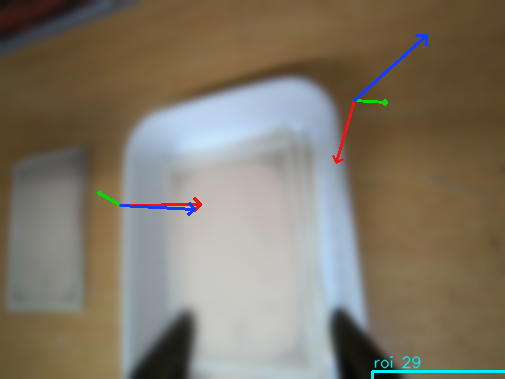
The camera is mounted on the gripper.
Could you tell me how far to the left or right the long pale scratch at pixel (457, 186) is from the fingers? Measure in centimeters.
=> right by 20.4
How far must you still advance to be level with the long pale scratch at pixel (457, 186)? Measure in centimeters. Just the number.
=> 14.6
